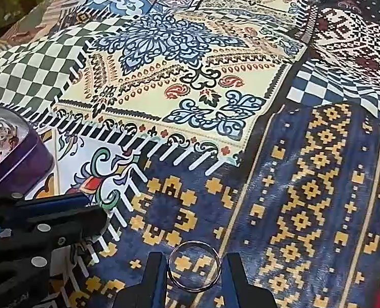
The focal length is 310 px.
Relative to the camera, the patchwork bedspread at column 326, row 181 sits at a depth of 0.16m.
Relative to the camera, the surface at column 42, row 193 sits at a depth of 0.20m.
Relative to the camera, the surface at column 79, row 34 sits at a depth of 0.30m.
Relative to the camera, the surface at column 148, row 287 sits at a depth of 0.09m.
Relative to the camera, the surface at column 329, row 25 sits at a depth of 0.43m.
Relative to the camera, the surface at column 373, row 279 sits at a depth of 0.13m.
